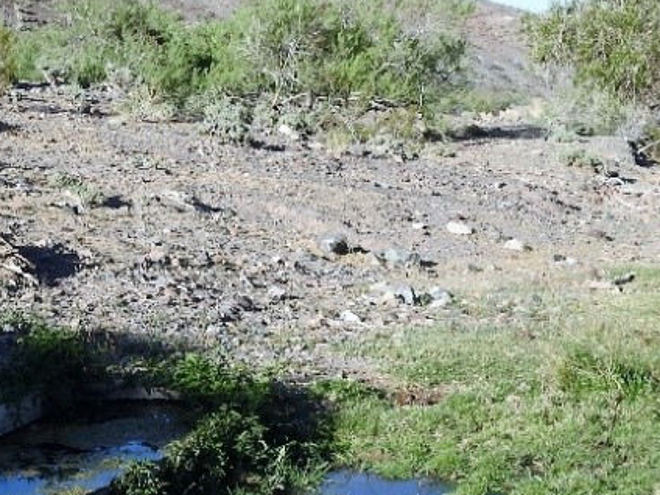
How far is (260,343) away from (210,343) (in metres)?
0.40

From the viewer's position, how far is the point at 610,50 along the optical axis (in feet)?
51.3

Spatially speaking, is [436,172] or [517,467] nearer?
[517,467]

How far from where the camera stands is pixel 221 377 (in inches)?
342

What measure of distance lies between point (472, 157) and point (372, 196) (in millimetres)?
6095

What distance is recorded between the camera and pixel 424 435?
8.25m

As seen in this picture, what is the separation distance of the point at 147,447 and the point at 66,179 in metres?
6.42

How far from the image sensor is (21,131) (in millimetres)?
16507

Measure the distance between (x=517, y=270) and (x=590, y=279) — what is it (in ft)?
2.51

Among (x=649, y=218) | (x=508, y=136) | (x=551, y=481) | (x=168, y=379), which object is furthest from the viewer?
(x=508, y=136)

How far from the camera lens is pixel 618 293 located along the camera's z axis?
39.4ft

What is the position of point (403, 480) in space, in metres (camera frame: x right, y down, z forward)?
(0.44, 1.37, 7.70)

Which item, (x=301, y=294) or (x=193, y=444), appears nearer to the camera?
(x=193, y=444)

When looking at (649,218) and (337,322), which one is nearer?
(337,322)

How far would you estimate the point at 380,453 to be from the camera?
8.03m

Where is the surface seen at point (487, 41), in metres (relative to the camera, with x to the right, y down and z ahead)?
(7.14, -9.32, 58.86)

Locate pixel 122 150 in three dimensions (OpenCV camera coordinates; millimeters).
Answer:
(-2587, -1212, 16301)

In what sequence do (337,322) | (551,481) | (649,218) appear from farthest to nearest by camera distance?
(649,218)
(337,322)
(551,481)

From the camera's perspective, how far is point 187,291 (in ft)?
35.7

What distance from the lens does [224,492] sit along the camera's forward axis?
288 inches

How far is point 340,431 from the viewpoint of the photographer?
27.4 feet

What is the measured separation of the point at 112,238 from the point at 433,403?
14.6 feet

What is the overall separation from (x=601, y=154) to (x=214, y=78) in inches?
262
